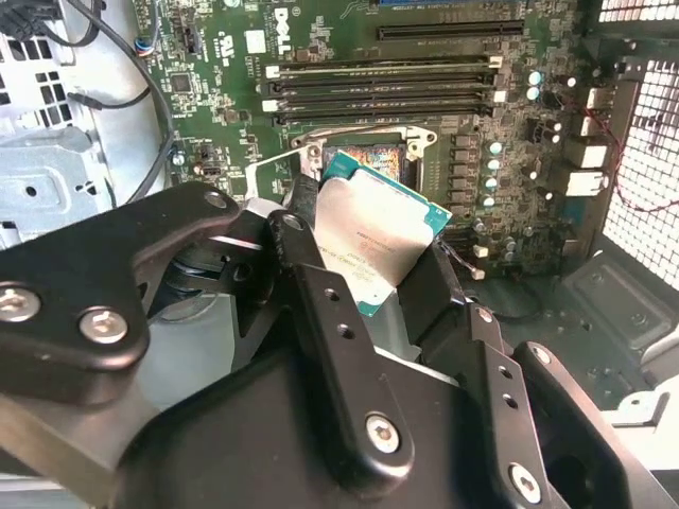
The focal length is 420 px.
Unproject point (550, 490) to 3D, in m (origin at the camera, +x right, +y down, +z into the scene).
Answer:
(0.035, 0.039, 0.068)

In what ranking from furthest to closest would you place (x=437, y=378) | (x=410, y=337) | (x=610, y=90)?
(x=610, y=90) > (x=410, y=337) > (x=437, y=378)

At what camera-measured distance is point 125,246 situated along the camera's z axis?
3.06 inches

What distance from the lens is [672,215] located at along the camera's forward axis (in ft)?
0.752

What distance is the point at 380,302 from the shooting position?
157mm

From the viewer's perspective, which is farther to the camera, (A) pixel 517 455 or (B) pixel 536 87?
(B) pixel 536 87

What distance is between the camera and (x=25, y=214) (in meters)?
0.237

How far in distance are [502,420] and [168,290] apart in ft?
0.250

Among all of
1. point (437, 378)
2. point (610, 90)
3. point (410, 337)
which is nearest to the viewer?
point (437, 378)

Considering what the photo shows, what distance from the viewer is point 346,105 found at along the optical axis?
287mm

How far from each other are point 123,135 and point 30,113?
0.200 ft

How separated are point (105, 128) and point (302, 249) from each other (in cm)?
27.5

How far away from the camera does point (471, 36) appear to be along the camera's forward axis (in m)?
0.266

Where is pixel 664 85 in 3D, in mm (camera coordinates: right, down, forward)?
(181, -93, 230)

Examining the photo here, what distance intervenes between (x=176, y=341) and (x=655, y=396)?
0.292 meters

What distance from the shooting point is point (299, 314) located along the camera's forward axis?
8.3 cm

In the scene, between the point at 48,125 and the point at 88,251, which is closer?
the point at 88,251

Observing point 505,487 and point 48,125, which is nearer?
point 505,487

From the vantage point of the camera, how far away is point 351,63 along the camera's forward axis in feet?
0.906

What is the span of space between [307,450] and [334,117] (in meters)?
0.259

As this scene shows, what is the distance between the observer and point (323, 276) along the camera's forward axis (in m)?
0.092

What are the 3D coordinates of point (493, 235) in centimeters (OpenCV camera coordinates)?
(12.5, -1.3, 33.6)

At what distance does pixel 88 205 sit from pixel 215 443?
221 mm
